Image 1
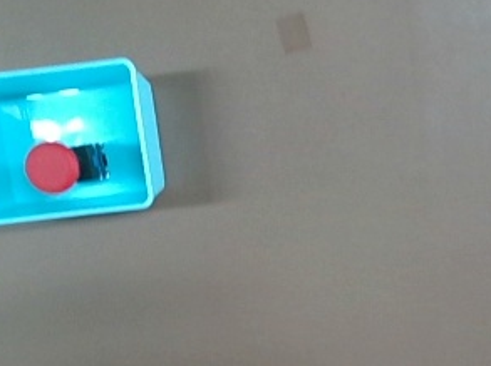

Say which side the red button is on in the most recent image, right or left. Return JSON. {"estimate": "left"}
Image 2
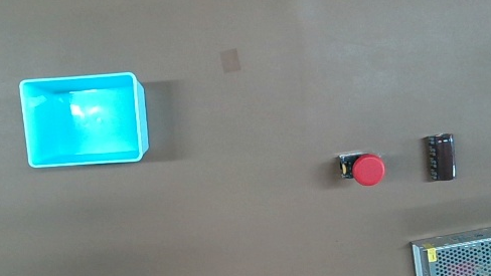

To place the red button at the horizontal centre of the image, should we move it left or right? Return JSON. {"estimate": "left"}
